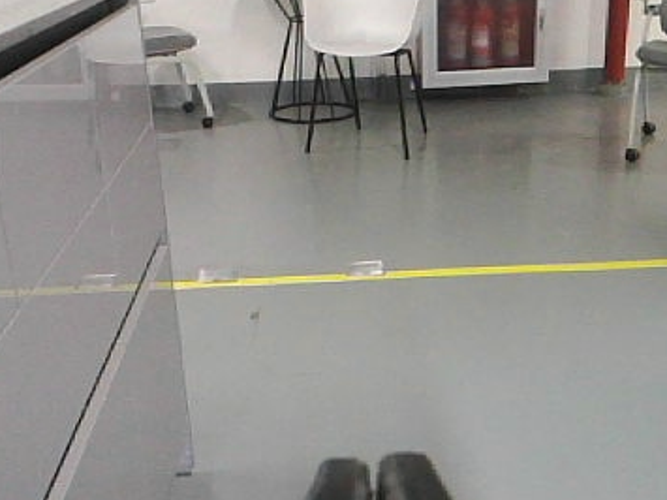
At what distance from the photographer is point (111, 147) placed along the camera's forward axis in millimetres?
1232

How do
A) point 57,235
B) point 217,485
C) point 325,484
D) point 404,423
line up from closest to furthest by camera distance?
point 325,484
point 57,235
point 217,485
point 404,423

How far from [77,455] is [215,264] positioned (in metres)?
1.917

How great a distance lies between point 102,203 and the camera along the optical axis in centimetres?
116.9

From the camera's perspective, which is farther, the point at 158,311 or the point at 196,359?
the point at 196,359

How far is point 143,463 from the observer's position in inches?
53.05

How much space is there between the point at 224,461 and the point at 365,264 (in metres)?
1.123

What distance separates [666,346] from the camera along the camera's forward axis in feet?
7.317

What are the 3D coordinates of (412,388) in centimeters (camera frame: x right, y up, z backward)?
(17.8, -31.4, -208.8)

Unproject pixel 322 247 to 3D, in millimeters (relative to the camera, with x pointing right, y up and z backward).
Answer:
(-38, 9, -2999)

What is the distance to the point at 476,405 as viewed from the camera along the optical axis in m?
2.010

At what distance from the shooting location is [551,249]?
290.9 centimetres

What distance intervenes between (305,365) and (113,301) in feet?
3.473

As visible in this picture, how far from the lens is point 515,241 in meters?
2.980

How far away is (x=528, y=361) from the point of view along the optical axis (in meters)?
2.185

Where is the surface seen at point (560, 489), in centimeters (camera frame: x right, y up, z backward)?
(42.2, -44.6, -169.8)

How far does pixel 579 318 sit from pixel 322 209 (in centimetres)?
125.2

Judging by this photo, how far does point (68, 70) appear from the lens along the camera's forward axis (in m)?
1.034

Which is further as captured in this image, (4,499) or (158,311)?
(158,311)

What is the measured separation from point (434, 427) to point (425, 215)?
4.737ft

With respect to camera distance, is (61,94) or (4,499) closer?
(4,499)

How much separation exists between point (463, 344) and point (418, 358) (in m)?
0.134

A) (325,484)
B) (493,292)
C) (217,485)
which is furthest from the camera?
(493,292)
